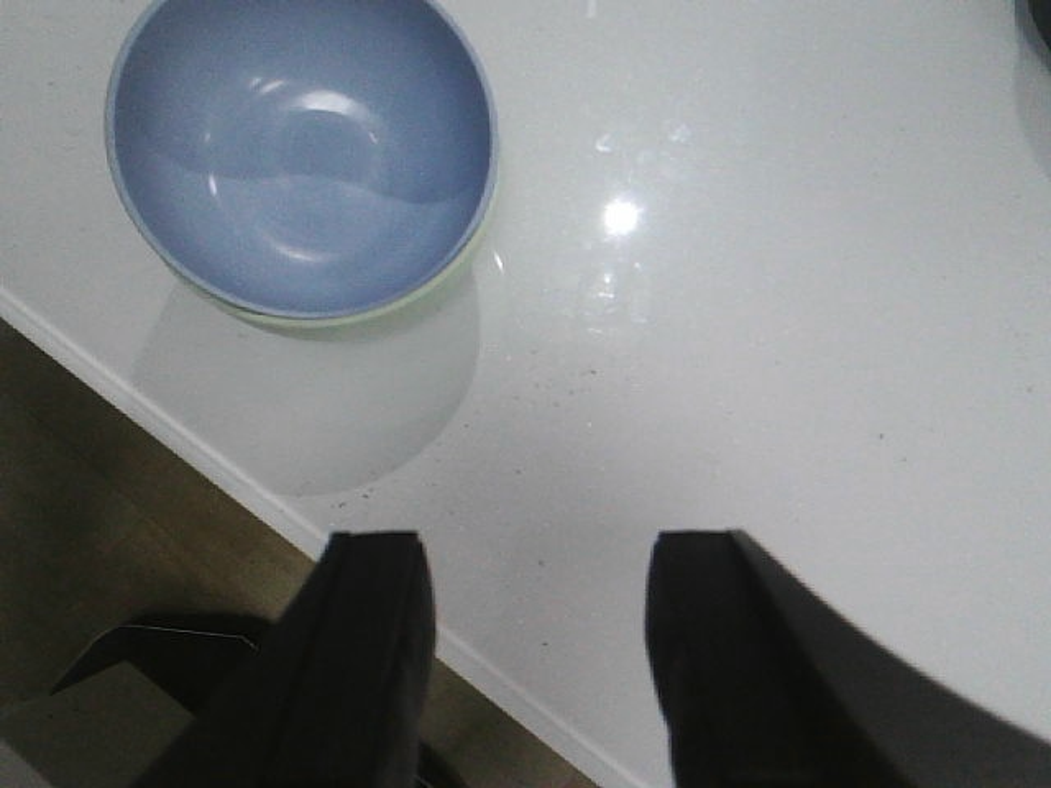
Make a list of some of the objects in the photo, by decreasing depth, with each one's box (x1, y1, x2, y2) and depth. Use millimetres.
1. blue bowl: [107, 0, 496, 322], 347 mm
2. black object: [647, 532, 1051, 788], 83 mm

